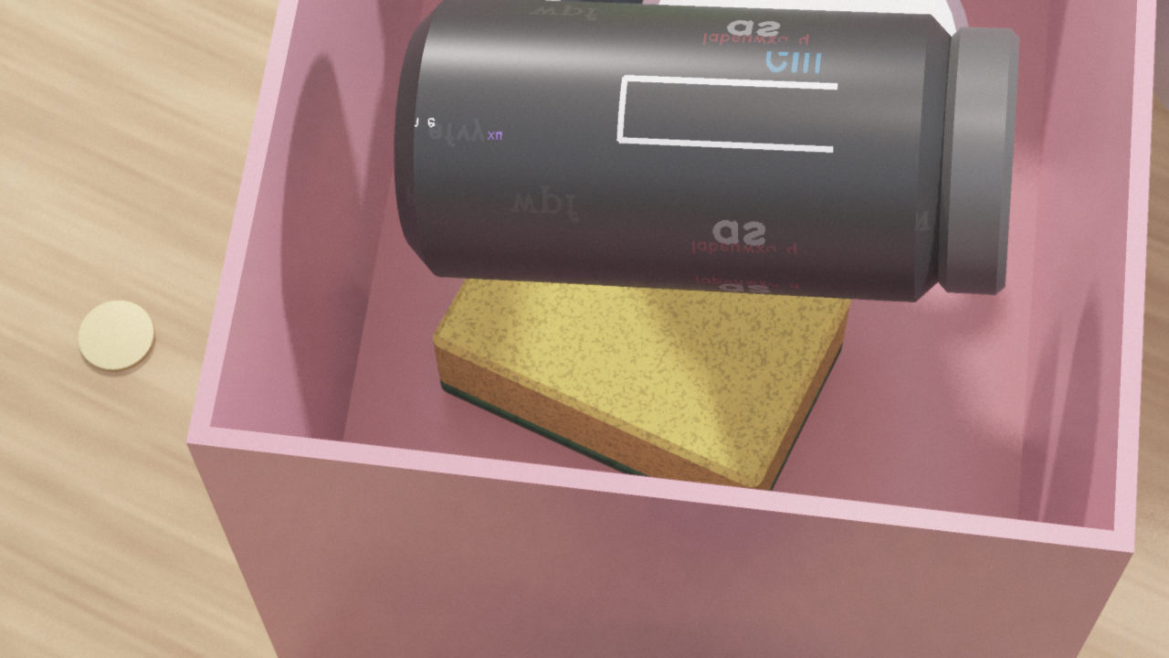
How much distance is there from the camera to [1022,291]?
0.73 m

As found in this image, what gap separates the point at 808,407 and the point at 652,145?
0.551ft

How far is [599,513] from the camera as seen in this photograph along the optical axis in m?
0.54

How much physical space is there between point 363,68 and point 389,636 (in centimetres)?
15.4

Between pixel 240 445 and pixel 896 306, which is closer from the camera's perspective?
pixel 240 445

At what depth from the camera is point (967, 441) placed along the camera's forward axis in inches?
27.82

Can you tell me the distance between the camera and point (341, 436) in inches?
27.79

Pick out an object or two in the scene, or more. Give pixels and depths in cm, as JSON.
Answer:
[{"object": "sponge", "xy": [646, 372], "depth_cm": 67.5}, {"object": "coin", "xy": [116, 335], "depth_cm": 72.6}]

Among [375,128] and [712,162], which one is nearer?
[712,162]

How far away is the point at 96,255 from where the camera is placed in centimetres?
73.9

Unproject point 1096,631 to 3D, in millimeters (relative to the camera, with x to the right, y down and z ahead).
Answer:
(141, 83, 686)

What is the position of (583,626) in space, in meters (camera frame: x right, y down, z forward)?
(0.000, 0.073, 0.609)

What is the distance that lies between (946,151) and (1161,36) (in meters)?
0.22

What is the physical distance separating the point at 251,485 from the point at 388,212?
0.670ft

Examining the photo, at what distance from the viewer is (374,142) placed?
2.322ft

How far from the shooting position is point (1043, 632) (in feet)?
1.87

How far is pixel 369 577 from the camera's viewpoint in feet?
1.96

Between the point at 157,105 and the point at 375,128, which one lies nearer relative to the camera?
the point at 375,128
